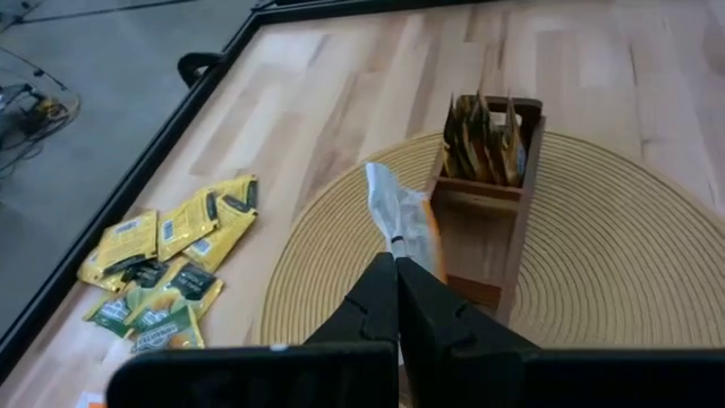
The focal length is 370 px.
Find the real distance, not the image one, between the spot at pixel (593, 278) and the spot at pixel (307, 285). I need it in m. About 0.225m
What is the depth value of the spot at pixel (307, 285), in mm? About 322mm
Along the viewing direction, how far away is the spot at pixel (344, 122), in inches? About 17.2in
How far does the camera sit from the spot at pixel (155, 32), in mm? About 2908mm
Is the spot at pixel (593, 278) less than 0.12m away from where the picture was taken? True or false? False
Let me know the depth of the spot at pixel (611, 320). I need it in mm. About 248mm
